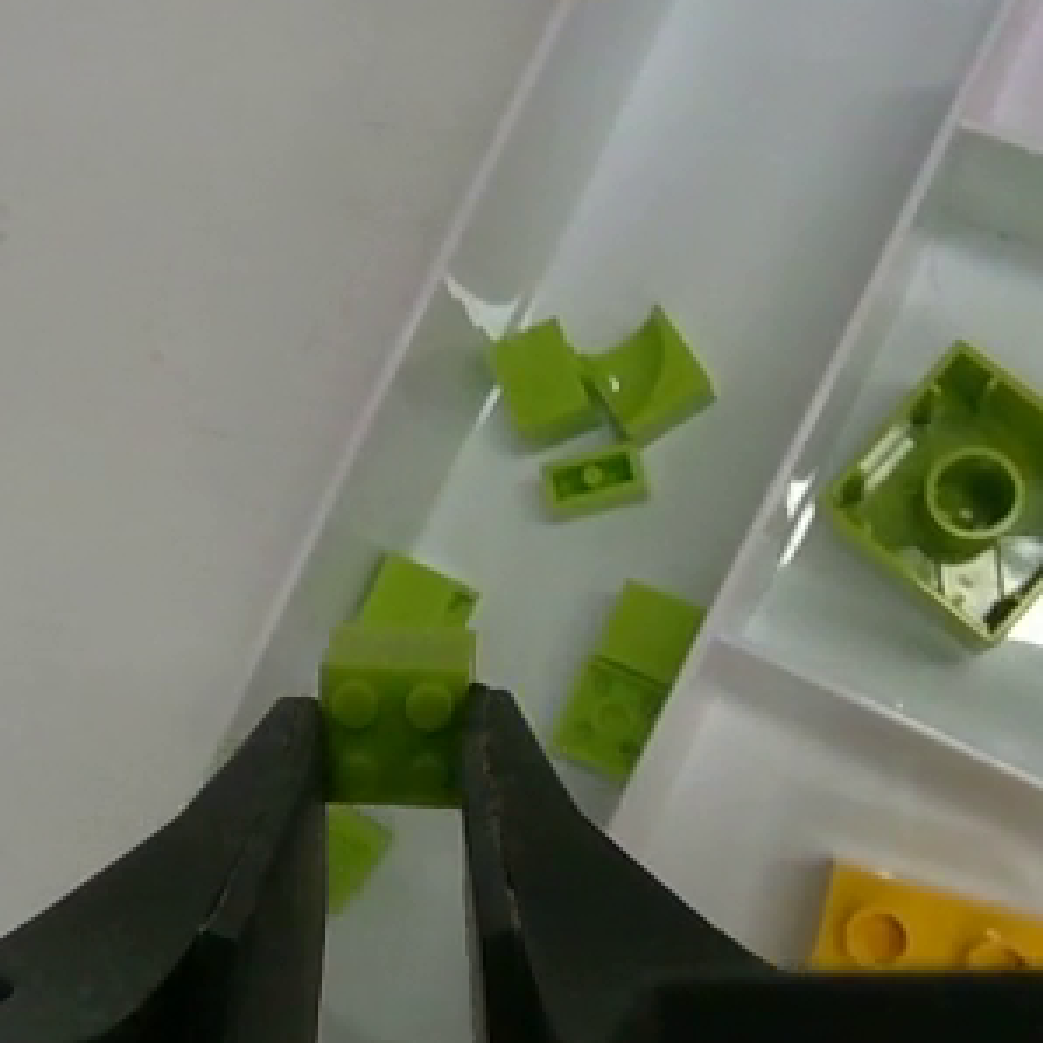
1. If a line-scan sensor read this frame column by column starting from the left edge, which would it capture first, the small lime green lego at pixel (537,369) or the yellow lego at pixel (887,922)?
A. the small lime green lego B. the yellow lego
A.
2. Sliding the white tray at pixel (764,134) straight sideways out of the frame, which way is the shorter trip, left or right?
A. right B. left
A.
3. If you widened the canvas to add room next to the small lime green lego at pixel (537,369) on the side away from the yellow lego at pixel (887,922), which edge would you extend, right or left?
A. left B. right
A.
4. Rotating the picture 90 degrees counterclockwise, which would sit farther left, the yellow lego at pixel (887,922) or the small lime green lego at pixel (537,369)?
A. the yellow lego B. the small lime green lego
B.
